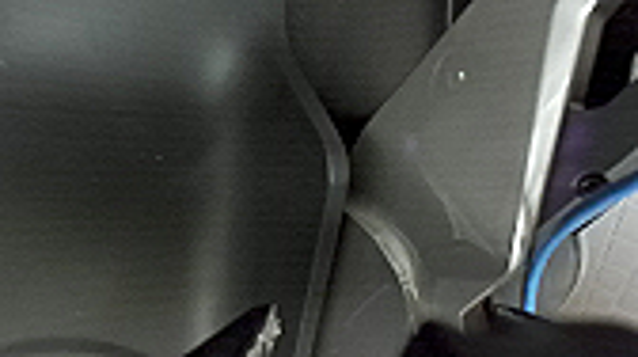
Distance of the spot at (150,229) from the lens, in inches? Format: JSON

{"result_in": 5.2}

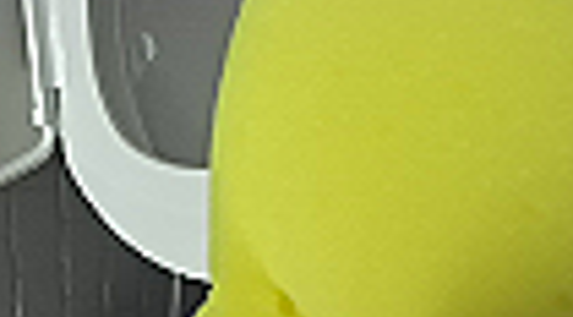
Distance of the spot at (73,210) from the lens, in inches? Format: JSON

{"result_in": 34.4}

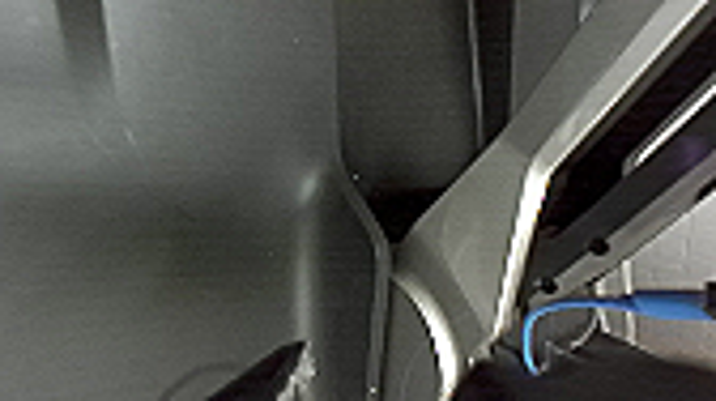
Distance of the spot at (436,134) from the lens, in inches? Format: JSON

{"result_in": 13.5}

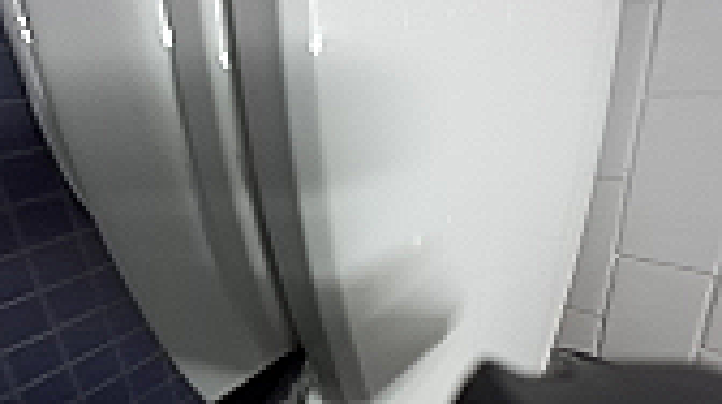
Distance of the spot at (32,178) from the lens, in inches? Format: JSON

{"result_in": 16.4}

